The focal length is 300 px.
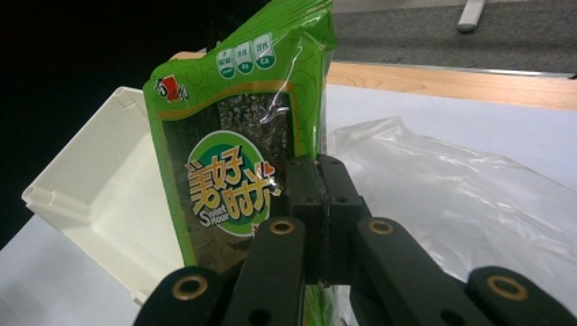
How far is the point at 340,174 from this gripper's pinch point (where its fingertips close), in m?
0.019

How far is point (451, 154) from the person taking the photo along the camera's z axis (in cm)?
18.7

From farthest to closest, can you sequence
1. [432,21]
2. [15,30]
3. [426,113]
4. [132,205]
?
[432,21], [15,30], [132,205], [426,113]

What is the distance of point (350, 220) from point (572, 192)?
269mm

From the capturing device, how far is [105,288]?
0.347m

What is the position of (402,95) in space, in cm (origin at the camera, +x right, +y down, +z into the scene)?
(13.7, -8.0, 35.4)

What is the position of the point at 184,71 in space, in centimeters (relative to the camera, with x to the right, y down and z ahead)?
(-4.8, -4.3, 13.7)

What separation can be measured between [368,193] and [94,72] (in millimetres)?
1126

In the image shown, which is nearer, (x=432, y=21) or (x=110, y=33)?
(x=110, y=33)

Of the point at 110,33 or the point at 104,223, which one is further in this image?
the point at 110,33

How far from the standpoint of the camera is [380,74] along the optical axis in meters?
0.405

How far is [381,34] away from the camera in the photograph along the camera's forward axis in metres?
1.372

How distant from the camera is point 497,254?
228 mm

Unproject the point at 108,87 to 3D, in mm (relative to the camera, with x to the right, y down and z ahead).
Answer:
(-663, -277, 1083)

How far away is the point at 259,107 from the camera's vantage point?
0.122 meters

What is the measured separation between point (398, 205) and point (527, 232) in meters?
0.097

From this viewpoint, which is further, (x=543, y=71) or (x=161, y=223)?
(x=543, y=71)

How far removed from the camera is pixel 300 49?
10.9 cm

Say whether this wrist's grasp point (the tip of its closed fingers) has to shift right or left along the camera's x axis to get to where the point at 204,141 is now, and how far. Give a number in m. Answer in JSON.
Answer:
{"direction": "left", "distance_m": 0.048}

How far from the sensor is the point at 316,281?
0.268 feet

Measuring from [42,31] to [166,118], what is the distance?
3.568 feet

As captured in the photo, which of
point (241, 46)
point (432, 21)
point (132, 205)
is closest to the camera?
point (241, 46)

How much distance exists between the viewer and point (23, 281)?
396 mm

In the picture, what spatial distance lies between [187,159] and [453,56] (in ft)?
4.314

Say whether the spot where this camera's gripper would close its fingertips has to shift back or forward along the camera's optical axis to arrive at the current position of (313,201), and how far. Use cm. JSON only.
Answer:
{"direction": "back", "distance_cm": 3.1}

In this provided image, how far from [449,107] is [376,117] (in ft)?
0.258

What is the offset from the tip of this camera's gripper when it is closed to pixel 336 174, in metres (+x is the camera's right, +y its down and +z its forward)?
(0.007, -0.003, -0.017)
